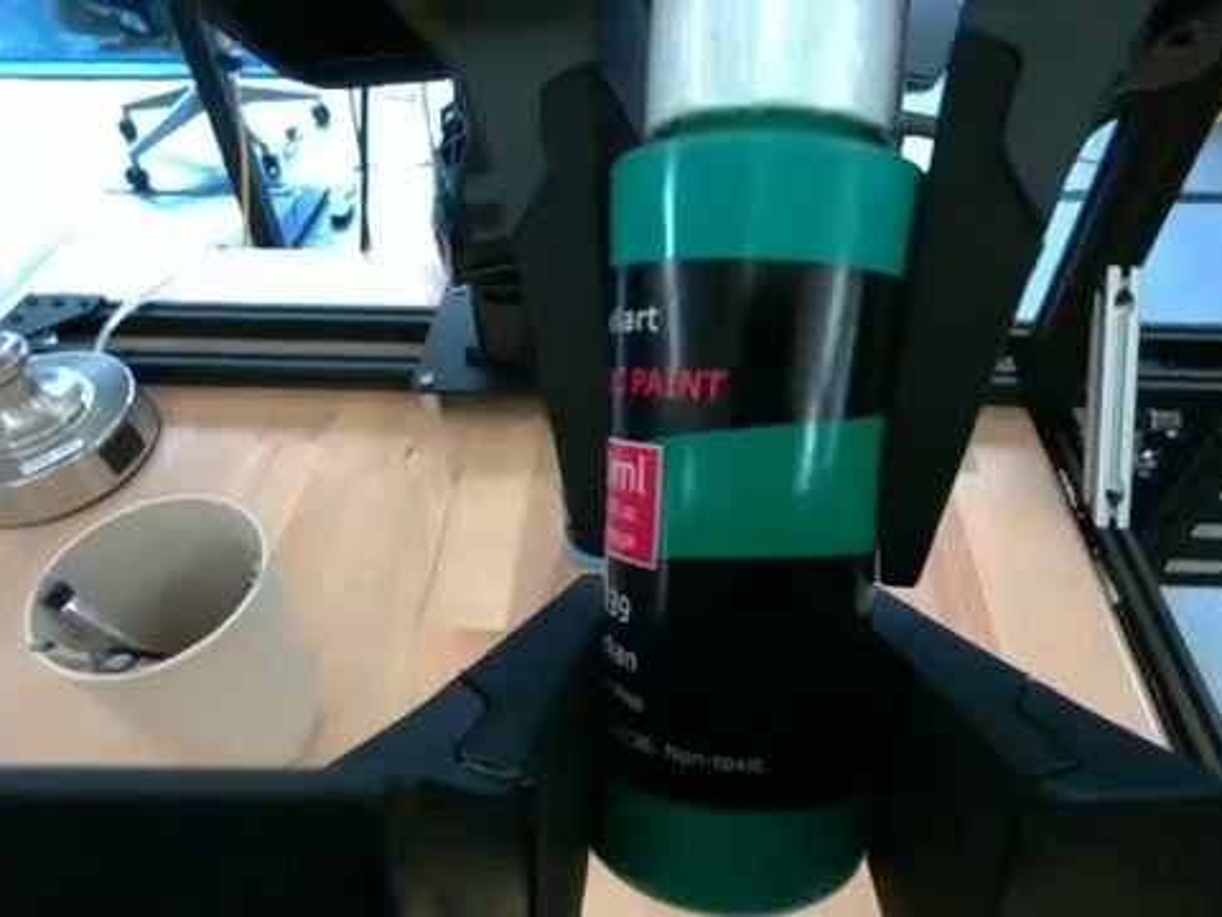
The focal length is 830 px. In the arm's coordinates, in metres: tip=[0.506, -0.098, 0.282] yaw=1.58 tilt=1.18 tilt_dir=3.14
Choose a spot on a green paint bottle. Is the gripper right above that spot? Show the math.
Green paint bottle: at (747, 485)
Spot straight below the gripper: (712, 610)
Offset right in the image ≈ -0.001 m
Offset up in the image ≈ -0.013 m (measured parallel to the ground, though from here the point appears above the landing spot)
Image right, in the arm's axes = (cos(yaw), sin(yaw)) = (cos(1.58), sin(1.58)) = (-0.009, 1.000)
Image up, in the arm's axes = (-sin(yaw), cos(yaw)) = (-1.000, -0.009)
Move = offset right × image right + offset up × image up = -0.001 × (-0.009, 1.000) + (-0.013) × (-1.000, -0.009) = (0.013, -0.001) m
New position = tip + move = (0.506, -0.098) + (0.013, -0.001) = (0.519, -0.099) m
Distance to move = √(0.013² + (-0.001)²) = 0.013 m
Lined up (within 0.02 m)? 0.013 < 0.02, so yes
